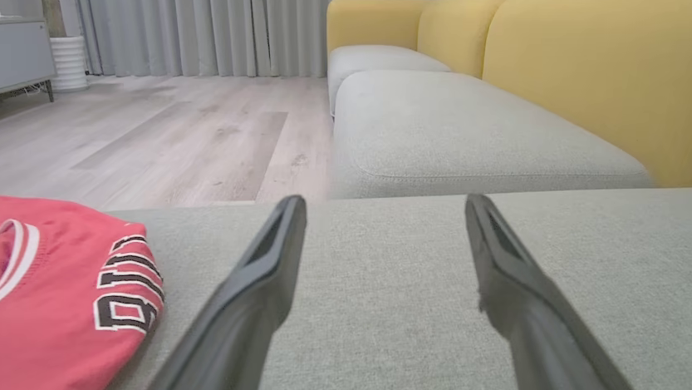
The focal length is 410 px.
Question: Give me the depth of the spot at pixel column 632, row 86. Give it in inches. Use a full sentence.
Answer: The spot at pixel column 632, row 86 is at a depth of 31.0 inches.

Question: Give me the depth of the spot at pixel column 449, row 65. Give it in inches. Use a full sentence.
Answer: The spot at pixel column 449, row 65 is at a depth of 79.0 inches.

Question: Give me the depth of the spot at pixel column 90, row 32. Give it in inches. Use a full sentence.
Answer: The spot at pixel column 90, row 32 is at a depth of 134.3 inches.

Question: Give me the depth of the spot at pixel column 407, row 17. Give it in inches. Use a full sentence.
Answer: The spot at pixel column 407, row 17 is at a depth of 104.7 inches.

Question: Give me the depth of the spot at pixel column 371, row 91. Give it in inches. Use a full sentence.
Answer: The spot at pixel column 371, row 91 is at a depth of 44.8 inches.

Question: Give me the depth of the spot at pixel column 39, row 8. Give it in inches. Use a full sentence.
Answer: The spot at pixel column 39, row 8 is at a depth of 112.9 inches.

